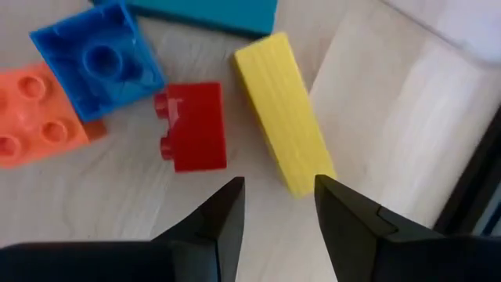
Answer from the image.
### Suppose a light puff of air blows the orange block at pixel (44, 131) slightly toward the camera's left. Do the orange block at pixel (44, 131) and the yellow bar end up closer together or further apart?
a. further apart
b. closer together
a

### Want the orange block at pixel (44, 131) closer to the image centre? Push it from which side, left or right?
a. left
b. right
a

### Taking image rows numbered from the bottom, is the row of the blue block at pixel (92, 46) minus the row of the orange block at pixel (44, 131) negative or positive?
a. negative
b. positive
b

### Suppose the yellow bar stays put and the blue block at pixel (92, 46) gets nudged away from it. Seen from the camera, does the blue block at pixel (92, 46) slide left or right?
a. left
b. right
a

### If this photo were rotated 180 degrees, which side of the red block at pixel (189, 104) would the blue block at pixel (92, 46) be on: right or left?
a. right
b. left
a

